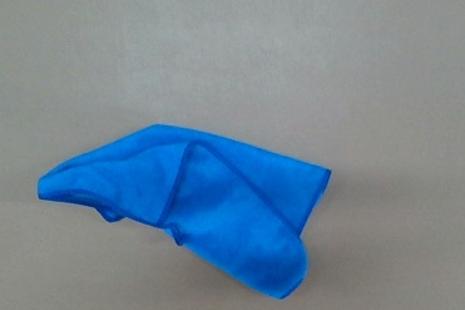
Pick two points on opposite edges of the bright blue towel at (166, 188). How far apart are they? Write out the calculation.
Actual size ≈ 23.8 cm
Endpoints: (75, 158), (300, 233)
Apparent size = √((300 - 75)² + (233 - 158)²) = 237 px
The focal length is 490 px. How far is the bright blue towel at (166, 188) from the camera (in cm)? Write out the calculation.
Depth = focal length × actual size / apparent size = 490 × 23.8 / 237 = 49.2 cm
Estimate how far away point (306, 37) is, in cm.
48.0
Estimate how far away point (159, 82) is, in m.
0.487
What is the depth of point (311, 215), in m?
0.516
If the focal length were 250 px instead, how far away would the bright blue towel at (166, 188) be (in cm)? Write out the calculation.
Depth = focal length × actual size / apparent size = 250 × 23.8 / 237 = 25.1 cm
